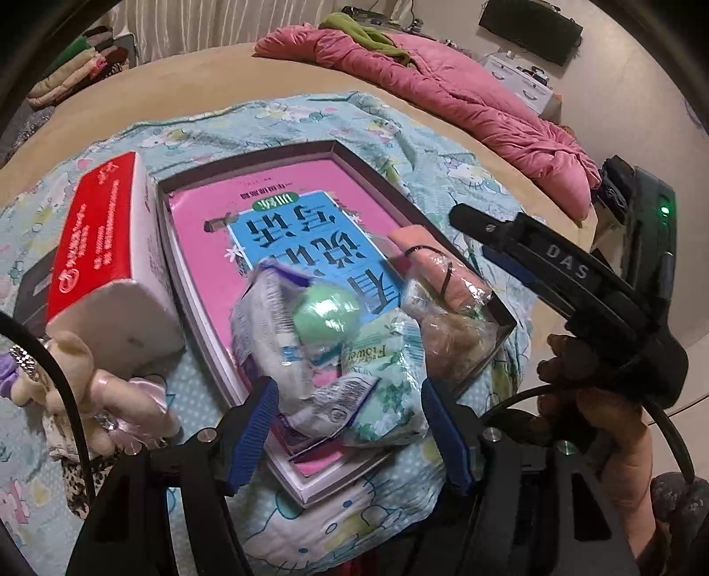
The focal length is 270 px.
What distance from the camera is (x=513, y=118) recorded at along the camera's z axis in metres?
0.55

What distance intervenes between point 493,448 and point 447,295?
0.474 feet

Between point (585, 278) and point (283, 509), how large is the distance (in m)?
0.20

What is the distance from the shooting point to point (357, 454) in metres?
0.15

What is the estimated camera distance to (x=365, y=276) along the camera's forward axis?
235 millimetres

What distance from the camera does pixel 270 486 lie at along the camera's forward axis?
14.2 cm

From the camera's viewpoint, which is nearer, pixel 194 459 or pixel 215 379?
pixel 194 459

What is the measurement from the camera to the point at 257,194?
0.832 ft

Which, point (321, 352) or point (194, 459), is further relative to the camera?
point (321, 352)

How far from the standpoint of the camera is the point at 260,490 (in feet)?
0.46

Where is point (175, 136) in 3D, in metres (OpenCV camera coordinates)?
(-0.279, -0.274, 0.297)

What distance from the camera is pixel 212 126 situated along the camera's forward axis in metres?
0.33

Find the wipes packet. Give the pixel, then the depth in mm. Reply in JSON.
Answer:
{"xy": [387, 384], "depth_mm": 140}

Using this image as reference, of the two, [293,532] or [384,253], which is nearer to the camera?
[293,532]

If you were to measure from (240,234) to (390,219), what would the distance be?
156 mm

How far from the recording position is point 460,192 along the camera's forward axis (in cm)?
34.7

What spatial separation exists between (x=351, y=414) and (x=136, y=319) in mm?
135

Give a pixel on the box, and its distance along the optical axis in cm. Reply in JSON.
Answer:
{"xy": [399, 195], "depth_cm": 26.8}

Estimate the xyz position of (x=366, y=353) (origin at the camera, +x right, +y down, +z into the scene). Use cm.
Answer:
(0.8, 2.5, 15.5)
